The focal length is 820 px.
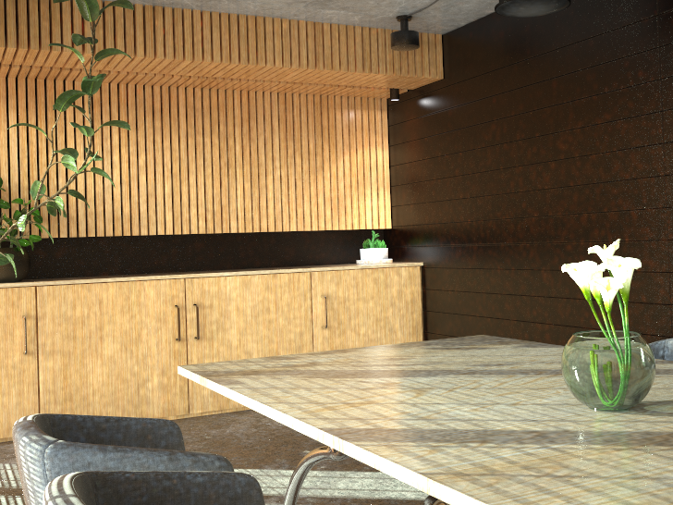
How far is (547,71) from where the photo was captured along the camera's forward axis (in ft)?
21.5

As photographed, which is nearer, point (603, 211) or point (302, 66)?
point (603, 211)

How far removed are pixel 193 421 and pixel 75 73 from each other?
3.20 metres

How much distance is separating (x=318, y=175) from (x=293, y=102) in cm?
80

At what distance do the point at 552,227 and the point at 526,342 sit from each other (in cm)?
241

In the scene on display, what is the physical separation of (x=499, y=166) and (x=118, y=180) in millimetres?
3505

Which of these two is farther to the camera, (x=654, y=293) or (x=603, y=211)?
(x=603, y=211)

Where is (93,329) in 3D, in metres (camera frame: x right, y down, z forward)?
(-2.04, 0.65, 7.00)

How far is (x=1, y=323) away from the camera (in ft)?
22.0

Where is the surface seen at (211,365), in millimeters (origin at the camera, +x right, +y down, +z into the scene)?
(-601, 544, 3984)

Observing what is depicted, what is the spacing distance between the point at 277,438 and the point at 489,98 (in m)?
3.46

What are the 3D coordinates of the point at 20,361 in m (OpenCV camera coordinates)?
(-2.55, 0.88, 6.75)

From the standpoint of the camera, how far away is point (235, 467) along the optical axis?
5646 mm

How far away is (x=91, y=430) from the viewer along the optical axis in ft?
10.1

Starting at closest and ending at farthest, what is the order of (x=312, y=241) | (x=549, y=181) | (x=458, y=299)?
(x=549, y=181) → (x=458, y=299) → (x=312, y=241)

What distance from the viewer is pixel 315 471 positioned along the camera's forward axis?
5464 mm

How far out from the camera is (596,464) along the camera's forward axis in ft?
6.59

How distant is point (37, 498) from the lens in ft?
8.34

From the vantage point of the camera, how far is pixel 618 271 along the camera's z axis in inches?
103

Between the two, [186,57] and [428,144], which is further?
[428,144]

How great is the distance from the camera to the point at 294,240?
28.4ft

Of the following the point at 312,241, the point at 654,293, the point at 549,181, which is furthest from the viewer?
the point at 312,241

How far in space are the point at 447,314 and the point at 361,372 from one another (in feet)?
14.8
